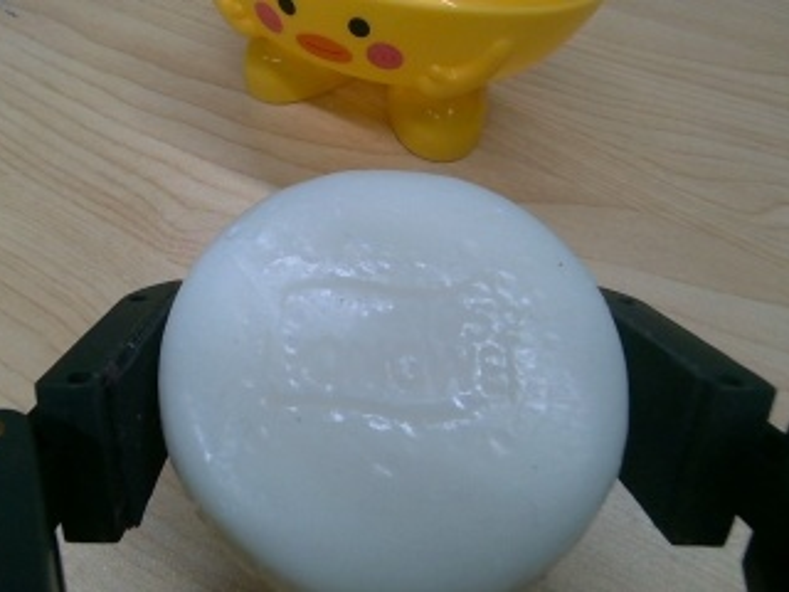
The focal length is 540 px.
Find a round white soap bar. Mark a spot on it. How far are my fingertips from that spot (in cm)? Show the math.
Where the fingertips would meet: pixel (371, 327), depth ≈ 11.2 cm
Round white soap bar: pixel (393, 388), depth ≈ 6.8 cm
Forward = object depth - fingertip depth = 6.8 - 11.2 = -4.4 cm
Right of the fingertips ≈ -0.1 cm
Down from the fingertips ≈ 0.5 cm
Distance = √(forward² + right² + down²) = √((-4.4)² + (-0.1)² + 0.5²) = 4.4 cm
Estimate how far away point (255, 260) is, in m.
0.08
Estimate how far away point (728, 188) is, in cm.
16.9
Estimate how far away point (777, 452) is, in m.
0.07
